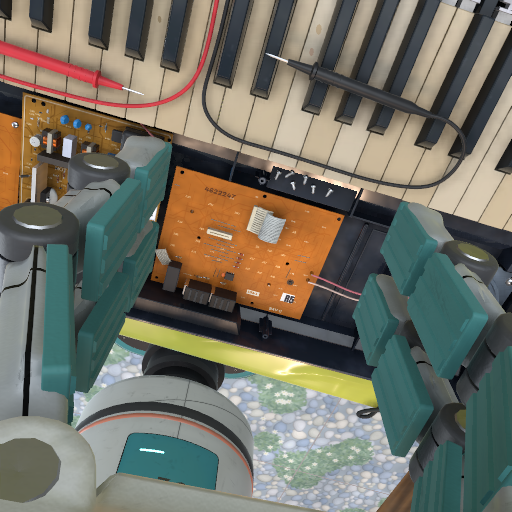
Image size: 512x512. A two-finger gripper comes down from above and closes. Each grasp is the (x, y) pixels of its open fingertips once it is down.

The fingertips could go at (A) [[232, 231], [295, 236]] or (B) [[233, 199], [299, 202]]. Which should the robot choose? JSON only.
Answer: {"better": "A", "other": "slips"}

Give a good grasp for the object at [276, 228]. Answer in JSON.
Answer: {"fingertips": [[256, 247], [278, 198]]}

